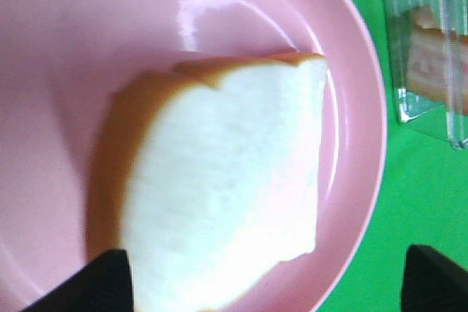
the pink plate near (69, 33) L-R distance from jaws:
left 72 millimeters
Gripper-view vertical move to the pink plate:
up
TCP to the pink plate along tool axis:
71 millimeters
